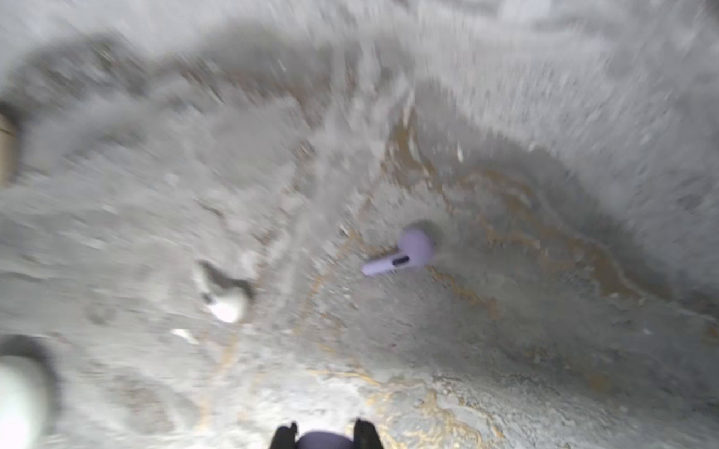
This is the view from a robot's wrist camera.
> Locate a pale earbud with one point. Answer in JSON.
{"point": [223, 296]}
> Which is nearest the camera out of the spot at (73, 333) and the spot at (610, 401)? Answer in JSON.
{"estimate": "spot at (610, 401)"}
> What's the distance to the spot at (211, 315) from the camera position in millimeters? Answer in JSON.
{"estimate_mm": 182}
